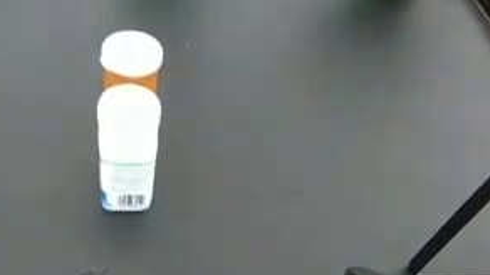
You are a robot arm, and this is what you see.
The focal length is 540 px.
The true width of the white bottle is 0.04 m.
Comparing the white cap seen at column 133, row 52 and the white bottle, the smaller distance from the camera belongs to the white bottle.
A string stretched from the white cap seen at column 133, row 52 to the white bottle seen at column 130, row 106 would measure 0.08 m.
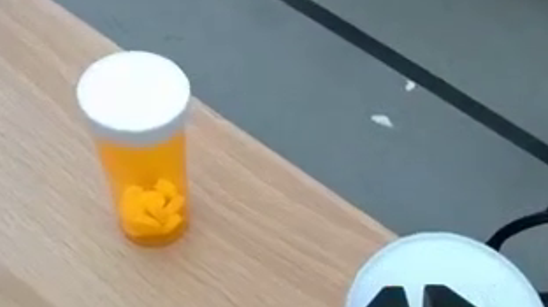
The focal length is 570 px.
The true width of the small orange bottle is 0.02 m.
